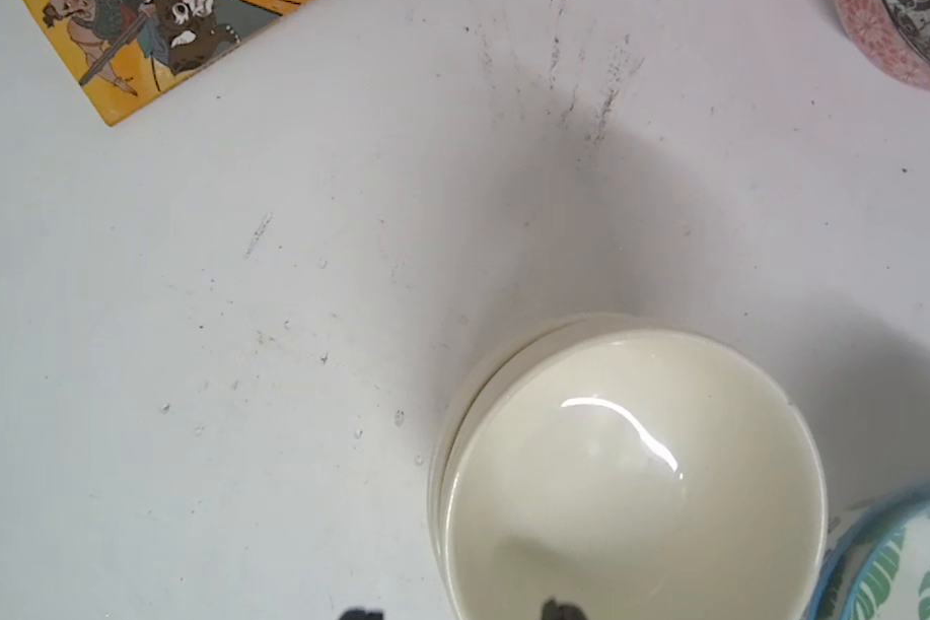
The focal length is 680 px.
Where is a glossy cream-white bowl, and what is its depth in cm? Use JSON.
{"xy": [630, 474], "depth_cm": 24.7}
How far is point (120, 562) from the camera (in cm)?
24.9
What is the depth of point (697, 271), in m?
0.30
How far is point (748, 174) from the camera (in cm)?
31.0
